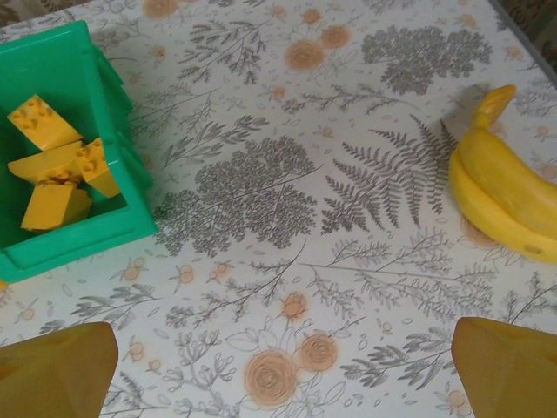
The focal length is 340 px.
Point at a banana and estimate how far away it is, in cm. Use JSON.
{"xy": [500, 196], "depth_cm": 24.5}
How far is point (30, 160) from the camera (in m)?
0.285
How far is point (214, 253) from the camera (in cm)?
28.9
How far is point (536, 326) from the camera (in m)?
0.258
